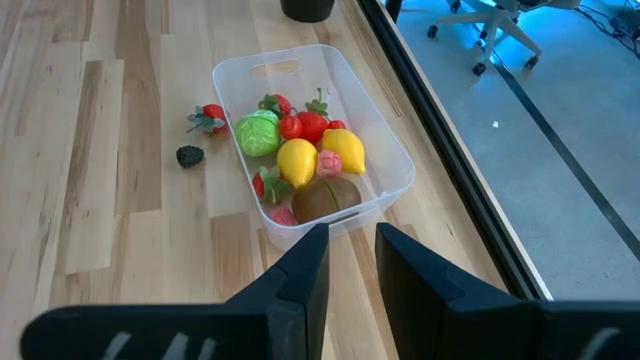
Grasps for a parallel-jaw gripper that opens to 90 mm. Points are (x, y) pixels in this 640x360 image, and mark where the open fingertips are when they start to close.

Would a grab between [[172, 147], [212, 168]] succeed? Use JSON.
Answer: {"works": true}

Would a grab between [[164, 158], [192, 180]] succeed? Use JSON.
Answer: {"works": false, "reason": "slips"}

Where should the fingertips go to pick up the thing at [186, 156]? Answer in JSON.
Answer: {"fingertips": [[186, 139], [199, 181]]}

